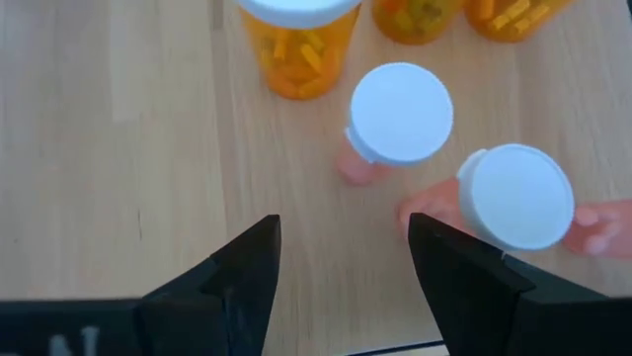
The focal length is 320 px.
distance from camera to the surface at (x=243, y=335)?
I'd say 0.071 m.
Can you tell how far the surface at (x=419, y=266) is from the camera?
It's about 0.098 m away.
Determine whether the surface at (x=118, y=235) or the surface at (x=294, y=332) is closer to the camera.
That's the surface at (x=294, y=332).
